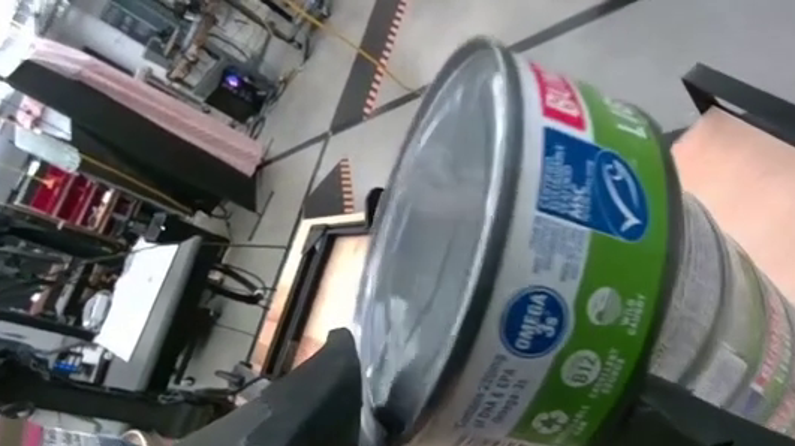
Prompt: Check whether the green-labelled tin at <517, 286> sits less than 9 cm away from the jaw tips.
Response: yes

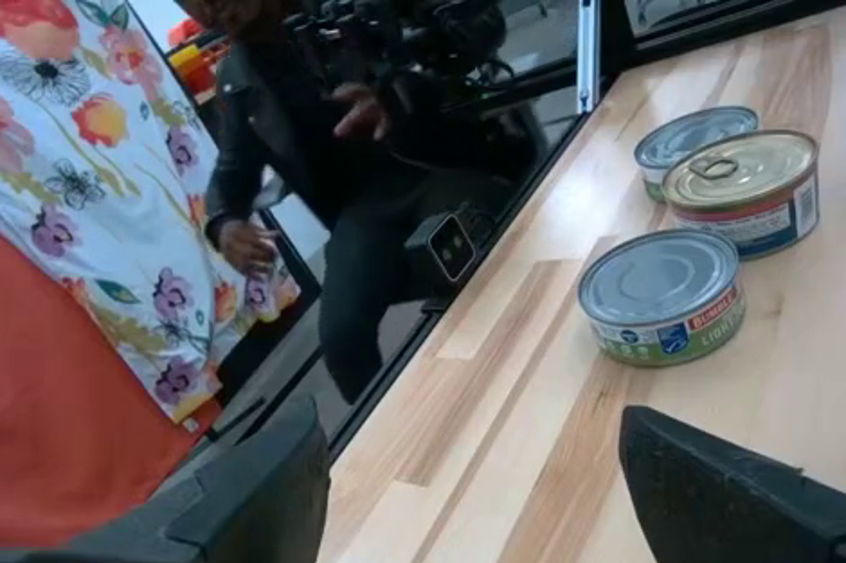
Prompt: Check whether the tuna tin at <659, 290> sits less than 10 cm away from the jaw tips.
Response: no

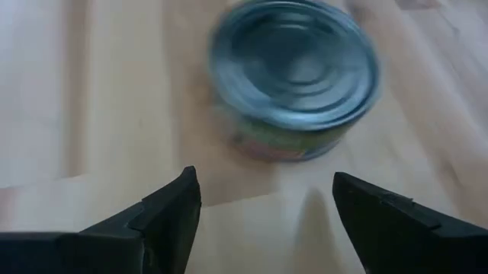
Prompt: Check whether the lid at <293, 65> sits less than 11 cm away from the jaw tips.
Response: yes

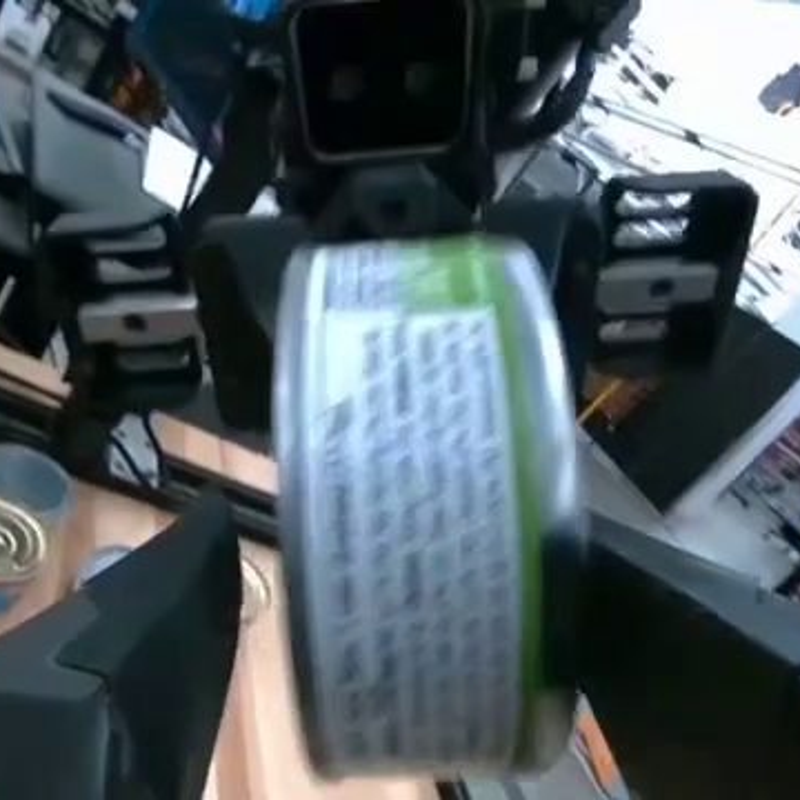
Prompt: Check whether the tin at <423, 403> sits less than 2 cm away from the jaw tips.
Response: no

